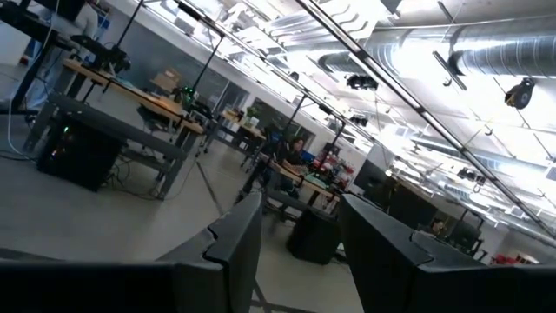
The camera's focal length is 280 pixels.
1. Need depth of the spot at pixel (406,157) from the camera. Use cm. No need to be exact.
Its depth is about 449 cm.
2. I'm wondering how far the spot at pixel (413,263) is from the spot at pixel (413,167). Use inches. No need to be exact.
roughly 193 in
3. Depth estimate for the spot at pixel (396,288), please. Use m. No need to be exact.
I'd estimate 0.07 m.
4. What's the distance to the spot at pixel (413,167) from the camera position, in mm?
Looks like 4480 mm.
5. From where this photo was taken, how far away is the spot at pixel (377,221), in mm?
The camera is 81 mm from the spot at pixel (377,221).
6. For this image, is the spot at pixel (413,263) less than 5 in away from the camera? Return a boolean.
True
